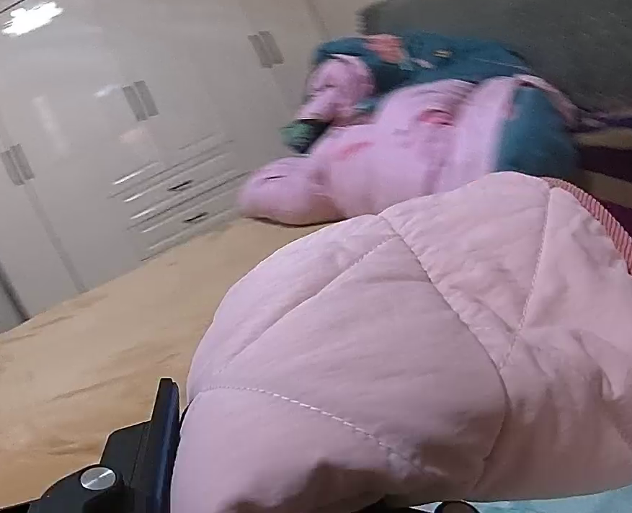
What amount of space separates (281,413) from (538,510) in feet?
1.120

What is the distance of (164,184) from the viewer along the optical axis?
2342 mm

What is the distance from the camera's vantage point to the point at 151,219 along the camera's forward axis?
2.358 metres

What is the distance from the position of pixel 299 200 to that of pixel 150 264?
2.017ft

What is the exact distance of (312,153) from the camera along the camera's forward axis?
3.842 ft

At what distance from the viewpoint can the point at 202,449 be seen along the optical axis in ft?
0.235

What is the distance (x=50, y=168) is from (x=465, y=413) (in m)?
2.548

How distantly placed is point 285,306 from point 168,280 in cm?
120.1

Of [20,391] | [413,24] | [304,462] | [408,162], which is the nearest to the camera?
[304,462]

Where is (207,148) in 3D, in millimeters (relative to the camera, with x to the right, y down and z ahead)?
(-592, -611, 2381)

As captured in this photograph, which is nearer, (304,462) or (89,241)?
(304,462)

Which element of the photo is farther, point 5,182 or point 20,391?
point 5,182

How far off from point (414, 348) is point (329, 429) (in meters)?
0.023

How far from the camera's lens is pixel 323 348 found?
82 mm

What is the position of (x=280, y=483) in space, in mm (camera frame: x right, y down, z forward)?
(-4, 34, 61)

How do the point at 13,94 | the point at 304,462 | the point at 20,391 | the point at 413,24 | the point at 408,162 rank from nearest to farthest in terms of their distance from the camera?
the point at 304,462, the point at 408,162, the point at 20,391, the point at 413,24, the point at 13,94

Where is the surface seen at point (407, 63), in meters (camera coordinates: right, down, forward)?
(0.271, -0.519, 1.114)

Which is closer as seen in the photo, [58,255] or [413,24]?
[413,24]

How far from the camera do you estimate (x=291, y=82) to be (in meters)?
2.457

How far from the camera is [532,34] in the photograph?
96.2 centimetres

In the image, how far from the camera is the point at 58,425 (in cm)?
64.8

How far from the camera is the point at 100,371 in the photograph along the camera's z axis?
2.660 feet
